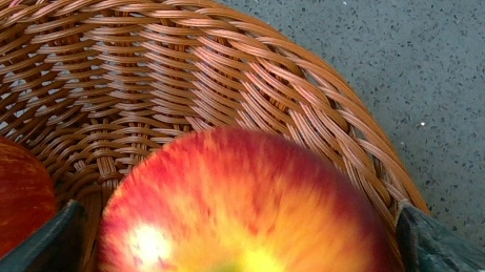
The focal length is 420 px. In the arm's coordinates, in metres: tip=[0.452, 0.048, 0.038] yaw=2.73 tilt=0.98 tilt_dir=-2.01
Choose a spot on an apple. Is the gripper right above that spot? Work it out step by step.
Apple: at (245, 256)
Spot straight below the gripper: (236, 217)
Offset right in the image ≈ -0.001 m
Offset up in the image ≈ -0.012 m
Image right, in the arm's axes = (cos(yaw), sin(yaw)) = (cos(2.73), sin(2.73)) = (-0.916, 0.400)
Image up, in the arm's axes = (-sin(yaw), cos(yaw)) = (-0.400, -0.916)
Move = offset right × image right + offset up × image up = -0.001 × (-0.916, 0.400) + (-0.012) × (-0.400, -0.916) = (0.006, 0.011) m
Target = tip + move = (0.452, 0.048) + (0.006, 0.011) = (0.458, 0.059) m
Length of the move = √(0.006² + 0.011²) = 0.013 m
Lined up (within 0.02 m)? 0.013 < 0.02, so yes
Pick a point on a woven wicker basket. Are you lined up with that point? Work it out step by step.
Woven wicker basket: at (91, 72)
Spot straight below the gripper: (236, 217)
Offset right in the image ≈ -0.056 m
Offset up in the image ≈ 0.083 m
Image right, in the arm's axes = (cos(yaw), sin(yaw)) = (cos(2.73), sin(2.73)) = (-0.916, 0.400)
Image up, in the arm's axes = (-sin(yaw), cos(yaw)) = (-0.400, -0.916)
Move = offset right × image right + offset up × image up = -0.056 × (-0.916, 0.400) + 0.083 × (-0.400, -0.916) = (0.018, -0.098) m
Target = tip + move = (0.452, 0.048) + (0.018, -0.098) = (0.470, -0.050) m
Length of the move = √(0.018² + (-0.098)²) = 0.100 m
Lined up (within 0.02 m)? 0.100 ≥ 0.02, so no
